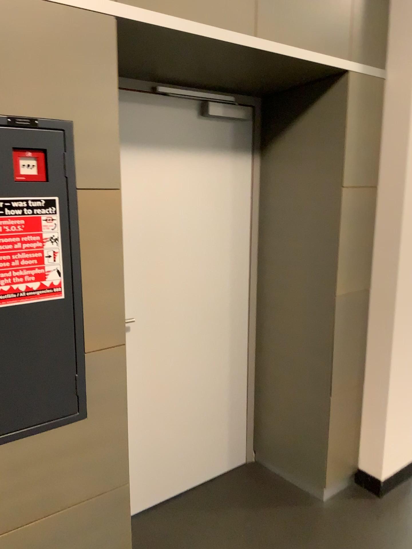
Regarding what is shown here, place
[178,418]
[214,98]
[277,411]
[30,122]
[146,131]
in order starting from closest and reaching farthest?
[30,122], [146,131], [214,98], [178,418], [277,411]

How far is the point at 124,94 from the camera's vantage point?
1853 millimetres

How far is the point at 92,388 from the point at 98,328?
195 millimetres

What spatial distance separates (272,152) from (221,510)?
182 cm

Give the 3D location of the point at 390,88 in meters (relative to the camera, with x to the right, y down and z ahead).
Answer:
(0.85, -0.83, 2.09)

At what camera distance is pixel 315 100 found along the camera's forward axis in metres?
2.10

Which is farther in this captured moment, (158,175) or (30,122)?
(158,175)

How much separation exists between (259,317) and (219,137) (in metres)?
0.97

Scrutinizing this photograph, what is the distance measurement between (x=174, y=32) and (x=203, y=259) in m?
1.09

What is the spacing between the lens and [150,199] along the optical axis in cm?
203

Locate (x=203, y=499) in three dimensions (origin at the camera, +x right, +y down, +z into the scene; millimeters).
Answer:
(-7, 1194, 2355)

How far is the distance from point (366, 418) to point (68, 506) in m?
1.56

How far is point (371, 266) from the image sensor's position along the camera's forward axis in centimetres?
225

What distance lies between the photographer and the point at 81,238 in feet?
4.45

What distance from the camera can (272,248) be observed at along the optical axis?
239cm

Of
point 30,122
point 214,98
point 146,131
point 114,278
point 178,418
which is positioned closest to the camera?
point 30,122

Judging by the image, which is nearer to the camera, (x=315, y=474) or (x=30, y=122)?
(x=30, y=122)

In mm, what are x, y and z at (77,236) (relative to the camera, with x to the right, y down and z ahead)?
(-377, -96, 1347)

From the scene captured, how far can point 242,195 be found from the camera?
2348 millimetres

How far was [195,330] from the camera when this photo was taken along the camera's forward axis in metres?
2.30

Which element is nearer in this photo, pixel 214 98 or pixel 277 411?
pixel 214 98

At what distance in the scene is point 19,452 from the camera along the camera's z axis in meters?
1.35

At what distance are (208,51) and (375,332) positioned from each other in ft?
5.00
